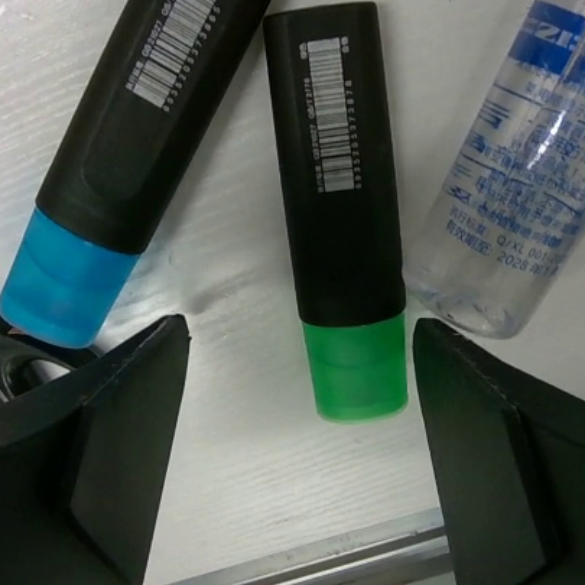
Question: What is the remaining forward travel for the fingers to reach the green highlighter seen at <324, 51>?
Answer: About 2.1 centimeters along the axis.

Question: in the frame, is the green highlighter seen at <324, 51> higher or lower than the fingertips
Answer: In the frame, the green highlighter seen at <324, 51> appears higher than the fingertips.

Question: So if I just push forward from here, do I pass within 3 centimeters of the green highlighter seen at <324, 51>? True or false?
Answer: false

